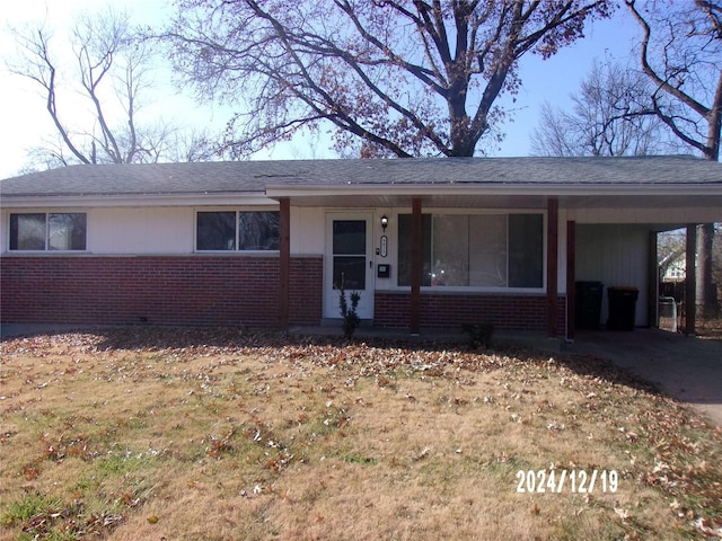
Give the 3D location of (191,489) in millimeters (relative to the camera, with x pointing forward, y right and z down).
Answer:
(3672, -1182, 1527)

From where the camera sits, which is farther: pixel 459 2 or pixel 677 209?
pixel 459 2

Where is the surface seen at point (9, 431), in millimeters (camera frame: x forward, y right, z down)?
(4781, -3185, 1457)

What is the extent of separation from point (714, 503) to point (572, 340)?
6.45 metres

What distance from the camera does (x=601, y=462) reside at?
4.11 metres

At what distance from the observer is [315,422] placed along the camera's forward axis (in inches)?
193

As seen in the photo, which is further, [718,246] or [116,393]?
[718,246]

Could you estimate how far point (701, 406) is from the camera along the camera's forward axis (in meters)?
5.91

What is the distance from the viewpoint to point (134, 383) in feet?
20.7

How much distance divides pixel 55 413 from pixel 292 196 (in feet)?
16.4

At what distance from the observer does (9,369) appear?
7.12 metres

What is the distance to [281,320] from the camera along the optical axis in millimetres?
9250

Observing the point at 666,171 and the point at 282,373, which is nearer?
the point at 282,373

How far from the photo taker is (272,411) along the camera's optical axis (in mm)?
5203

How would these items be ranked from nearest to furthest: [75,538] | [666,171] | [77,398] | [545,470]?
[75,538] < [545,470] < [77,398] < [666,171]

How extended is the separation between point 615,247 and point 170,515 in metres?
12.1

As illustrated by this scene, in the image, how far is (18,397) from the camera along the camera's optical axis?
19.0 feet

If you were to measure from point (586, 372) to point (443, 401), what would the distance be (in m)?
2.68

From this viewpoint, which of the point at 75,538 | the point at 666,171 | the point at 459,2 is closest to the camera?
the point at 75,538

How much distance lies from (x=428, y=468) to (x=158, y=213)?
8.76 meters

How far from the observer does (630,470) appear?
3.99m

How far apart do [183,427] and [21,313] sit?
849 cm

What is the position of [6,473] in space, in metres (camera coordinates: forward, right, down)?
(3.95, -2.65, 1.52)
